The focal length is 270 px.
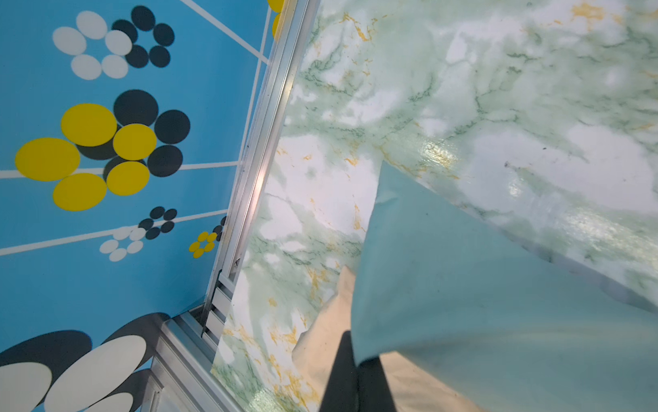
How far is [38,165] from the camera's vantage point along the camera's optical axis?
184mm

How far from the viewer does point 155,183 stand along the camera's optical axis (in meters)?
0.248

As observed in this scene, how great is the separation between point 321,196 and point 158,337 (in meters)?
0.261

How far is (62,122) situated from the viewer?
18.2 centimetres

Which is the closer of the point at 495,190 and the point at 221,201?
the point at 495,190

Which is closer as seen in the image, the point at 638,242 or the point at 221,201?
the point at 638,242

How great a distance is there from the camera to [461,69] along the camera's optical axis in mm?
149

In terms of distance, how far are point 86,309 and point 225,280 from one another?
10.8cm

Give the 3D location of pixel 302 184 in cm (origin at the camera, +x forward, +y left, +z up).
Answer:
(21.4, 2.0, 1.6)

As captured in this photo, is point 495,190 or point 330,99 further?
point 330,99

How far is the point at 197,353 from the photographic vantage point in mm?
305

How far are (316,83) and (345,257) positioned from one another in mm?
122

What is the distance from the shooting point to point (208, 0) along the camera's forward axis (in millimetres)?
211

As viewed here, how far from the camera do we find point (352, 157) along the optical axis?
0.190 m

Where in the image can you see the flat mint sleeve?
(495,321)

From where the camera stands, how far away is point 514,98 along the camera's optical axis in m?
0.137

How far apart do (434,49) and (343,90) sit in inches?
2.49

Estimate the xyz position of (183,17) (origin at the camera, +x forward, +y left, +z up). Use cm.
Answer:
(20.4, 10.7, 13.1)
